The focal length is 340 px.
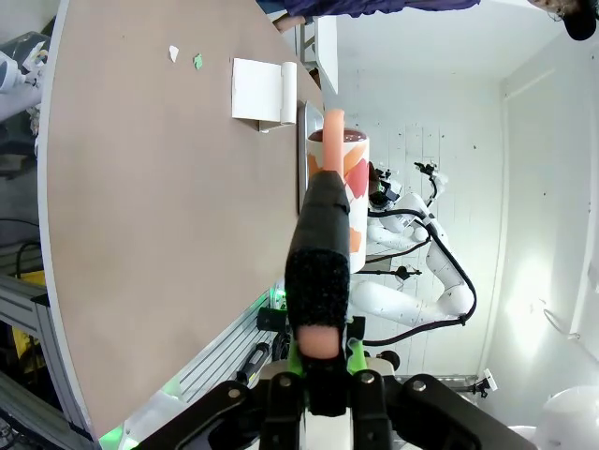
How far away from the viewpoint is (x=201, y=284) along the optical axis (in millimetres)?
450

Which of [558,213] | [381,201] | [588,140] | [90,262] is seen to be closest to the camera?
[90,262]

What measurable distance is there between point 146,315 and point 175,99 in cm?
24.7

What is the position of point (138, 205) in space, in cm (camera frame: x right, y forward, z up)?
(-16.2, 31.7, 2.5)

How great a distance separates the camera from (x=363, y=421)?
7.9cm

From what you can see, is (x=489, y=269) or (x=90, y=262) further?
(x=489, y=269)

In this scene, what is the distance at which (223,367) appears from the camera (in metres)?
0.82

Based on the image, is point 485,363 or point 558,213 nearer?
point 558,213

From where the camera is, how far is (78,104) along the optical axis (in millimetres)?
223

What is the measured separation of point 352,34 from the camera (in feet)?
9.71

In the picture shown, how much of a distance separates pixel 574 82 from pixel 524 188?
1.41m

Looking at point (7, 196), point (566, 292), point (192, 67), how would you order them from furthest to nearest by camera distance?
1. point (566, 292)
2. point (7, 196)
3. point (192, 67)

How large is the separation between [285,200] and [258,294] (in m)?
0.27

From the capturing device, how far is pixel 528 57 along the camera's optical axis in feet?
8.21

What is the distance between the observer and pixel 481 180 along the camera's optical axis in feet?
12.05

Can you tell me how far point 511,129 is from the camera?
328.6 centimetres

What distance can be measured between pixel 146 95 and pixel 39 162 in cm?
14.6

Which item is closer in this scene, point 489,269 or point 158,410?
point 158,410

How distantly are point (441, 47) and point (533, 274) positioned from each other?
95.73 inches

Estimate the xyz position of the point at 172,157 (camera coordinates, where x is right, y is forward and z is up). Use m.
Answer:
(-0.147, 0.370, 0.083)

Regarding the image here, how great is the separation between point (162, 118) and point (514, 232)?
399.4cm

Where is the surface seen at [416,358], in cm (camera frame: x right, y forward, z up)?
(161.7, 431.0, -178.1)

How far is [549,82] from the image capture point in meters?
2.25
